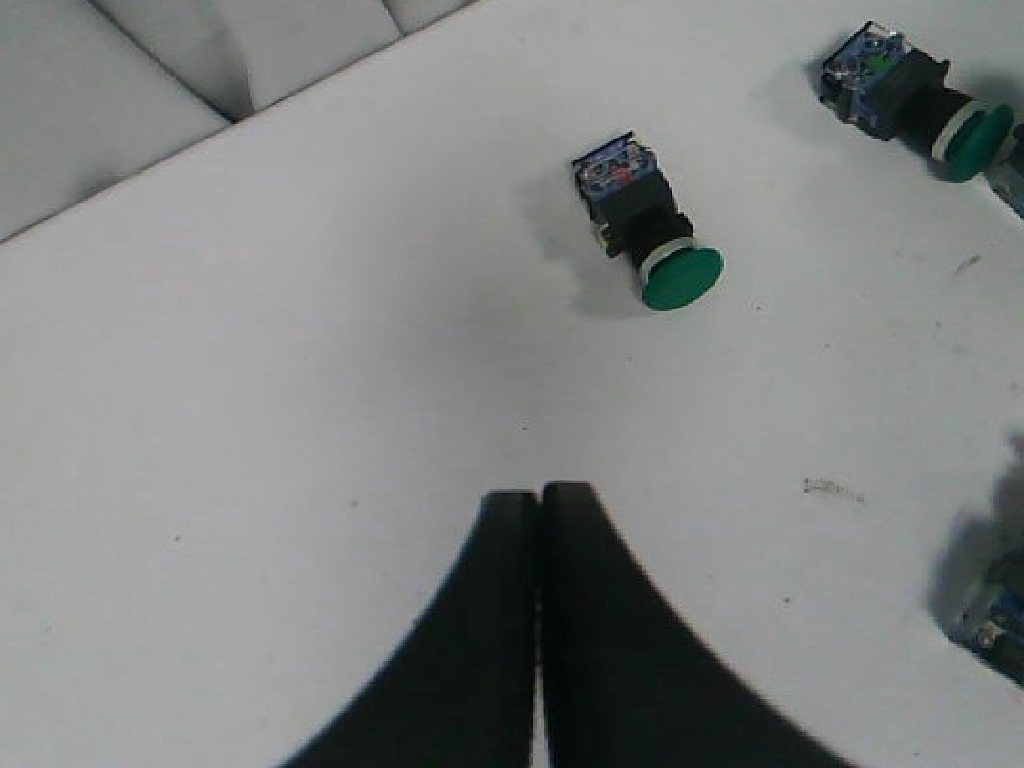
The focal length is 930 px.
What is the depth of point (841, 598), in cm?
36.9
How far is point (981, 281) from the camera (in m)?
0.408
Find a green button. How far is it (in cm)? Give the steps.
Position in the image: (684, 276)
Edges: (642, 298), (721, 259)
Apparent size = √((721 − 642)² + (298 − 259)²) = 88 px
Physical size ≈ 3.8 cm
Distance from the camera = focal length × physical size ÷ apparent size = 930 × 3.8 ÷ 88 = 40.2 cm
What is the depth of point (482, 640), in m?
0.080
